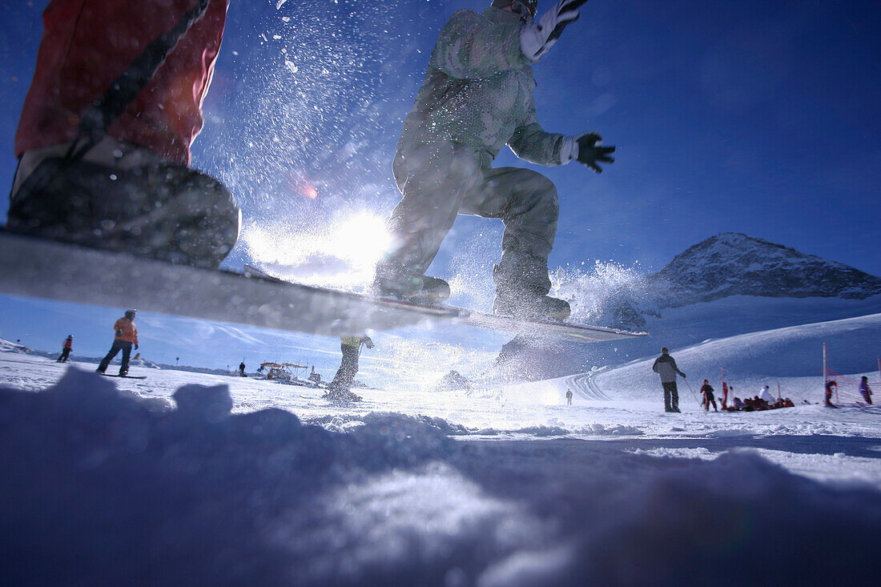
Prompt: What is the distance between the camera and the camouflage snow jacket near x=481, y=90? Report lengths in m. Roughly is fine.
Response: 1.70

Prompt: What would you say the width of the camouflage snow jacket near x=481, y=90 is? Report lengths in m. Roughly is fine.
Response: 0.59

